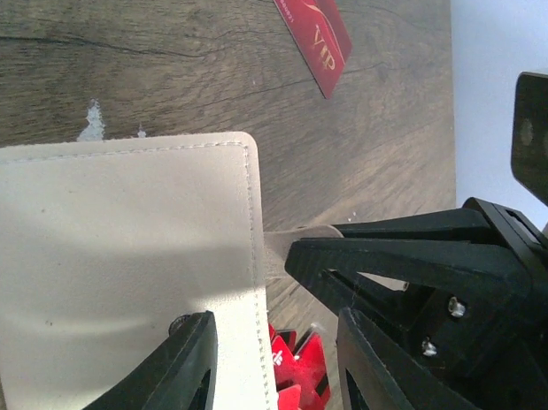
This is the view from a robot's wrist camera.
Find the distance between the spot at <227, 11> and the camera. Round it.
About 15 centimeters.

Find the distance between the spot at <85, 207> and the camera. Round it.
About 10 centimeters.

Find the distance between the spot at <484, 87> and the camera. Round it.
About 50 centimeters.

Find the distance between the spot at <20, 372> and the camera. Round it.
About 10 centimeters.

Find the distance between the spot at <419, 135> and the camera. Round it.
About 37 centimeters.

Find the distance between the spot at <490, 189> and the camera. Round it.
About 54 centimeters.

